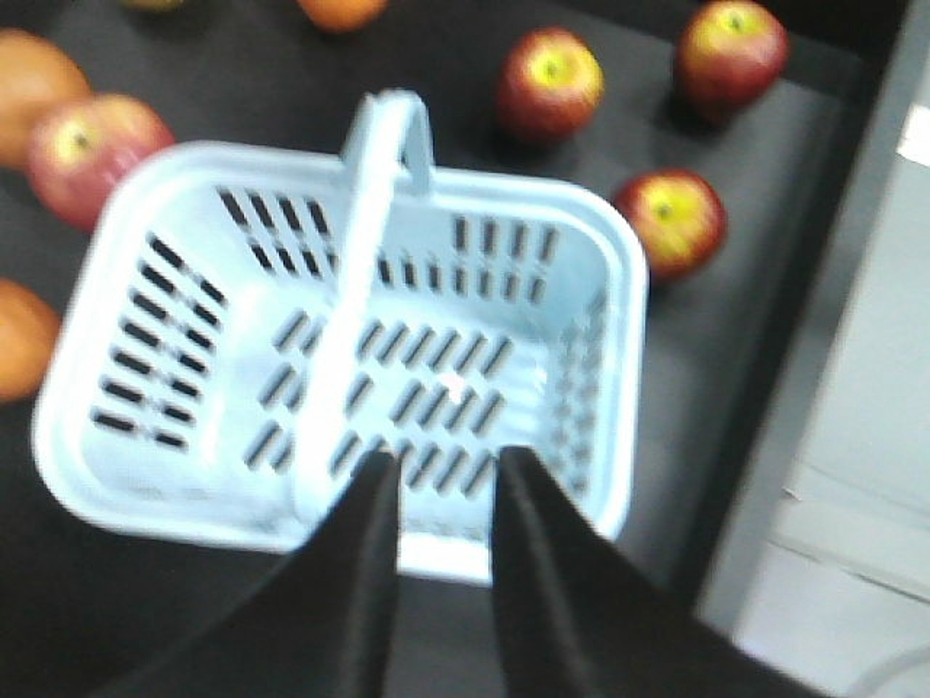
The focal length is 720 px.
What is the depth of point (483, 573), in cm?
30.7
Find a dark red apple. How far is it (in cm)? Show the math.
Pixel: (676, 214)
Opposite edges: (651, 172), (700, 266)
Apparent size = sqrt((700 - 651)**2 + (266 - 172)**2) = 106 px
True size ~ 6.6 cm
Depth = focal length * true size / apparent size = 720 * 6.6 / 106 = 44.8 cm
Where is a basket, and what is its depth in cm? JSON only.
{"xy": [285, 313], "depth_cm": 48.9}
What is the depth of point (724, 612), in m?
0.380
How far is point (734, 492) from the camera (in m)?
0.402
